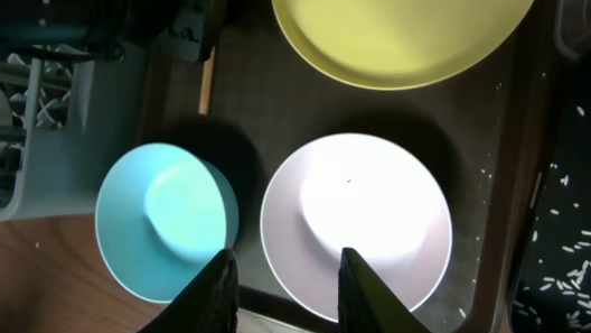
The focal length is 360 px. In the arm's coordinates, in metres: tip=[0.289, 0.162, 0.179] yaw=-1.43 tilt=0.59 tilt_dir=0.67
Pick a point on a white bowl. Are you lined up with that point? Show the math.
White bowl: at (355, 197)
Where the gripper would land: (364, 211)
Offset right in the picture ≈ -0.007 m
Offset up in the picture ≈ 0.010 m
Picture right, in the arm's axes = (cos(yaw), sin(yaw)) = (cos(-1.43), sin(-1.43)) = (0.140, -0.990)
Picture up, in the arm's axes = (-sin(yaw), cos(yaw)) = (0.990, 0.140)
Move = offset right × picture right + offset up × picture up = -0.007 × (0.140, -0.990) + 0.010 × (0.990, 0.140) = (0.009, 0.008) m
Goal = tip + move = (0.289, 0.162) + (0.009, 0.008) = (0.298, 0.170) m
Distance to move = √(0.009² + 0.008²) = 0.012 m
Lined up (within 0.02 m)? 0.012 < 0.02, so yes
